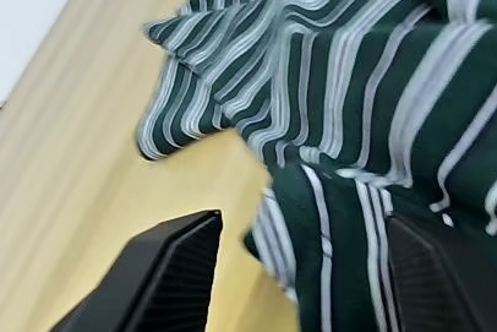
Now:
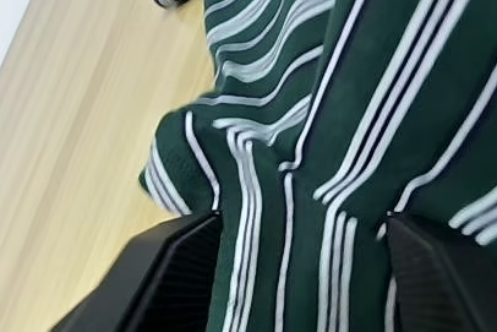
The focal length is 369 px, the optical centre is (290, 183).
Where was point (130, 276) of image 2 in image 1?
on the gripper
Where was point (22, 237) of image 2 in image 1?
[36, 314]
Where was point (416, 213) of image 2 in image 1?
on the gripper
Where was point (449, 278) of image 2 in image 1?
on the gripper
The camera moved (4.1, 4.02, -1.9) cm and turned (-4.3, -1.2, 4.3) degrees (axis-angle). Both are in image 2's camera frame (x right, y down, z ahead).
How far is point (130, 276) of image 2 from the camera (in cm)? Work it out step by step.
Same point in image 1: it moves with the camera, so can't triangulate
Depth by eye ≈ 6.3 cm
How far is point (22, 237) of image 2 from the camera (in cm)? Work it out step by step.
Same point in image 1: (36, 314)
Lens distortion: small
Corrected for the turn = (36, 314) rotated by (4.3, 1.2, -4.3) degrees = (62, 300)
Shift in y = 300 - 237 = 63 px
Pixels from centre = 300 - 183 = 117 px
Depth = (focal length × move down - pixels from centre × move ahead) / shift = (369 × 4.02 - 117 × (-1.9)) / 63 = (1483.38 - (-222.3)) / 63 = 1705.68 / 63 = 27.1 cm
